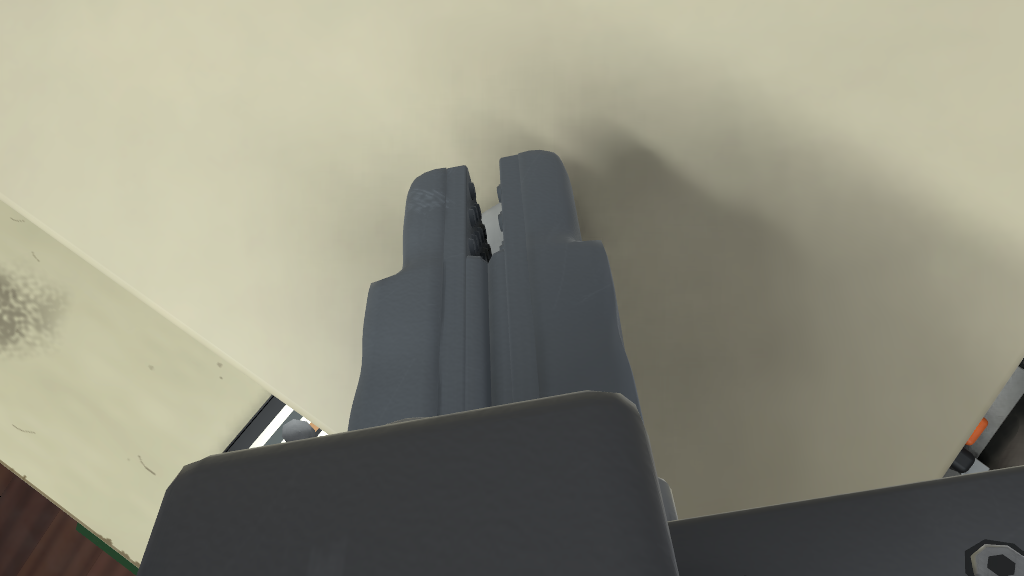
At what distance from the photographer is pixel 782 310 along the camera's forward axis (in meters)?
0.179

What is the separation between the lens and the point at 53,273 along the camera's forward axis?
0.599 meters

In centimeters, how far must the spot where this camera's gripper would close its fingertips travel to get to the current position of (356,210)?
4.4

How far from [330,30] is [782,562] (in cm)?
15.7

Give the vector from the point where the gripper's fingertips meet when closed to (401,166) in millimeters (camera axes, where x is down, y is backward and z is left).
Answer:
(-15, -31, 21)

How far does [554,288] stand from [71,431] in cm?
56.8

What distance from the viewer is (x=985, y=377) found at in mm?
174

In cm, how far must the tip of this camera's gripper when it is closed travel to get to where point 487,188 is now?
3.0

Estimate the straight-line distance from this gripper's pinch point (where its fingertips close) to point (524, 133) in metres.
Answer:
0.036

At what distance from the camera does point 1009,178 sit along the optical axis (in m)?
0.176

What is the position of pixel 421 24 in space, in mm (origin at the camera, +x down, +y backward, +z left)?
(-56, -190, 19)

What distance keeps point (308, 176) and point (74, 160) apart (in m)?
0.053

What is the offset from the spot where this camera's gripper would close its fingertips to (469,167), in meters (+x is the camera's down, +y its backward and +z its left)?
(-0.014, -0.029, 0.007)

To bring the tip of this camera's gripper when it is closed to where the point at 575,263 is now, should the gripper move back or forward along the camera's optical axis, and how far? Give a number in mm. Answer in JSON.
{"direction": "back", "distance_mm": 38}

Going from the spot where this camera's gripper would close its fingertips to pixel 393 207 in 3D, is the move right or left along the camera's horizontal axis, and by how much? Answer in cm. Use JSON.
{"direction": "left", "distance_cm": 2.3}

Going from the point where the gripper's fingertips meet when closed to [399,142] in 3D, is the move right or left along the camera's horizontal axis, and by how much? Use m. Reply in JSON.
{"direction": "left", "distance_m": 0.022}

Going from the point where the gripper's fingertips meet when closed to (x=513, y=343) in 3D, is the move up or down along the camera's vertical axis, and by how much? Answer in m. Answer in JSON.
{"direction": "down", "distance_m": 0.018}

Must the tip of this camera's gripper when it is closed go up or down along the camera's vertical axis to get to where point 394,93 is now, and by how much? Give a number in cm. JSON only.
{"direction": "up", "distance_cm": 3.1}

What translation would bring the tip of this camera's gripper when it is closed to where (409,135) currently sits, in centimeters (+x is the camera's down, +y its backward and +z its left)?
(-2.1, -3.1, 1.9)

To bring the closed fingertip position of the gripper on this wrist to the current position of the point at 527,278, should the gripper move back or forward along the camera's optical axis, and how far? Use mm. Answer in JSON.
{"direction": "back", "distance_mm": 37}
